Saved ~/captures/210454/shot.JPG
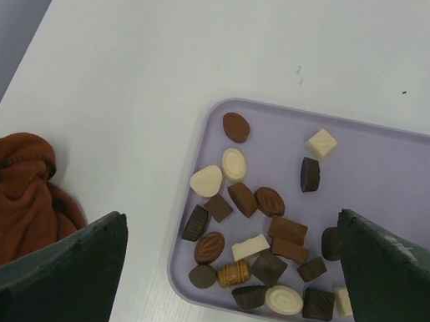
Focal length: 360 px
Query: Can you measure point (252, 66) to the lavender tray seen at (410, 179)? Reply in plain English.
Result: Around 22.0 cm, point to point.
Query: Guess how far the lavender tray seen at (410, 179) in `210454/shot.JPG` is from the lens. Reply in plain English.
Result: 37.4 cm or so.
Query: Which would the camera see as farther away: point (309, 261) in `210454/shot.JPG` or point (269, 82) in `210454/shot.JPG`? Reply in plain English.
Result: My answer is point (269, 82) in `210454/shot.JPG`.
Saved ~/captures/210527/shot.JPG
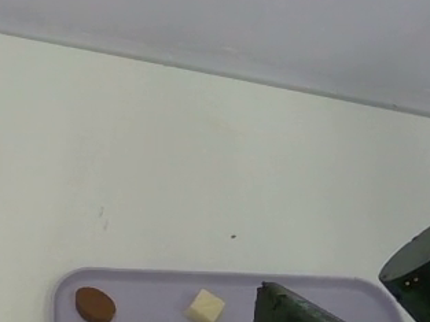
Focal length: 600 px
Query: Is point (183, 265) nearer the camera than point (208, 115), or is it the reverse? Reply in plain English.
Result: I'd say point (183, 265).
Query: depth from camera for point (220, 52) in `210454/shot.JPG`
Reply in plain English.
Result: 44.2 cm from the camera.
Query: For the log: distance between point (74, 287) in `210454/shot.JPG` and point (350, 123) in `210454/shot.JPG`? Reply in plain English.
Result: approx 35.9 cm
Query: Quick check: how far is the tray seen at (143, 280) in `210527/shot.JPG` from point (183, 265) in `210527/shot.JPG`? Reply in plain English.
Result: Best guess: 4.4 cm.
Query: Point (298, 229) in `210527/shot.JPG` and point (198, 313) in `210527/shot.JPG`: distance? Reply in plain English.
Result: Somewhere around 15.7 cm.
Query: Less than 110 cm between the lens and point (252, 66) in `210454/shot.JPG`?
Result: yes
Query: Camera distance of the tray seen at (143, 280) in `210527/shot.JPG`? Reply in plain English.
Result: 50.3 cm, roughly.
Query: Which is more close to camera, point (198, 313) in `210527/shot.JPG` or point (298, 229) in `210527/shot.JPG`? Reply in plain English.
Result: Point (198, 313) in `210527/shot.JPG` is in front.
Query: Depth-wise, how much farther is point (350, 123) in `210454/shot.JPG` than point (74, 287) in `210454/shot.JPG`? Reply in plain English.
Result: 29.6 cm farther.
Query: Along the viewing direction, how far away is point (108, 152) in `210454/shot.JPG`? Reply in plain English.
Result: Somewhere near 40.1 cm.
